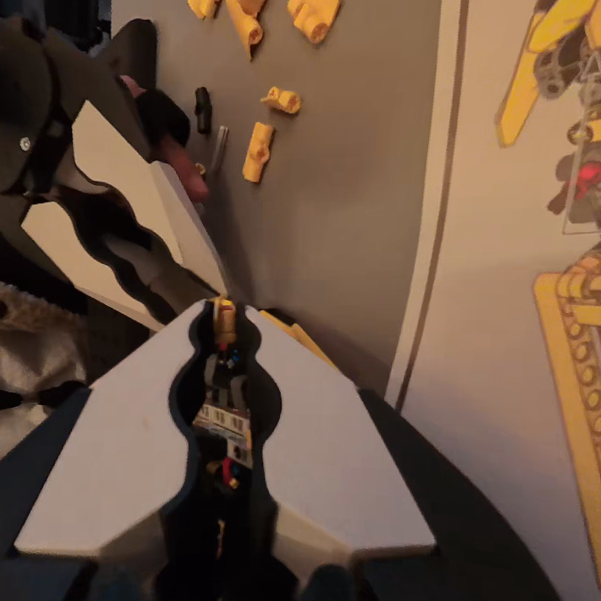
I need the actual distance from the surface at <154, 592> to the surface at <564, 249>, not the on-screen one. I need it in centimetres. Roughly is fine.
They're about 21 cm apart.
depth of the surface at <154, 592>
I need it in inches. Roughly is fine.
Approximately 7 in.
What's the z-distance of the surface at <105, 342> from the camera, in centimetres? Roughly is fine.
The surface at <105, 342> sits about 35 cm away.
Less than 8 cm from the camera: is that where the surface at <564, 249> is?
no
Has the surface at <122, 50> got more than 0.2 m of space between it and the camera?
yes
